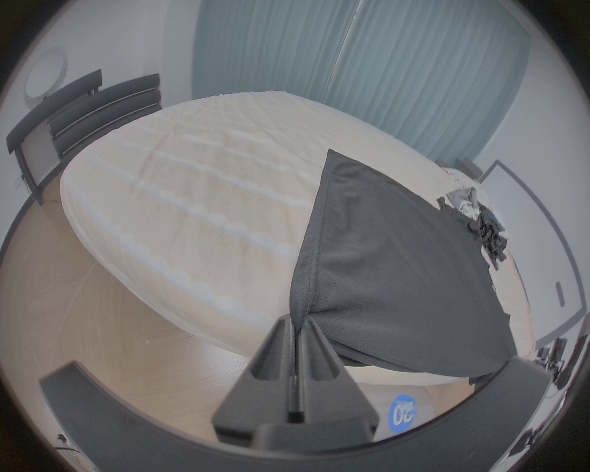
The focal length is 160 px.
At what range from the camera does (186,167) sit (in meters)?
0.216

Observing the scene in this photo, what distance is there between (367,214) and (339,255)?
0.369ft

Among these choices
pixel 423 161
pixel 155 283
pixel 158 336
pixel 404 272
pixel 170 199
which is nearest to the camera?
pixel 155 283

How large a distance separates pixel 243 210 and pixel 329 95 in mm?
1661

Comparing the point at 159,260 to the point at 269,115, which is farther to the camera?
the point at 269,115

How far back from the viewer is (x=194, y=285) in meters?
0.133

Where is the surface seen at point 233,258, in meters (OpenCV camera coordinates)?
(-0.060, 0.023, 0.156)

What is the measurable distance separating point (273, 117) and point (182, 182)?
16.80 inches

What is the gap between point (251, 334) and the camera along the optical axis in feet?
0.427

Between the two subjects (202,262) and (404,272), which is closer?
(202,262)

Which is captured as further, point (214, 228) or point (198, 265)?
point (214, 228)

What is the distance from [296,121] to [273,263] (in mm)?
536

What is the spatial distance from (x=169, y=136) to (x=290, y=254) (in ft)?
1.216

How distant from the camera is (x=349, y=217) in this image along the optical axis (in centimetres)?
22.7

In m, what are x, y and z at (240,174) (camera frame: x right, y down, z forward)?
(-0.083, -0.097, 0.235)

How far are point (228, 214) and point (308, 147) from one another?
11.06 inches

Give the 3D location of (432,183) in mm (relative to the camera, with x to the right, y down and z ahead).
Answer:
(633, -237, 560)

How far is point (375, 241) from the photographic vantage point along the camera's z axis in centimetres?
21.6

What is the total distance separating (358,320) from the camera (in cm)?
14.4

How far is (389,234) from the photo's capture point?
0.237 metres

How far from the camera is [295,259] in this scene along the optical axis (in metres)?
0.172

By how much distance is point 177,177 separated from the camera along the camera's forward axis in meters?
0.198

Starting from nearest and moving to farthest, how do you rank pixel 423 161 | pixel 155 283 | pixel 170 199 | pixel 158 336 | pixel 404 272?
pixel 155 283, pixel 170 199, pixel 404 272, pixel 158 336, pixel 423 161
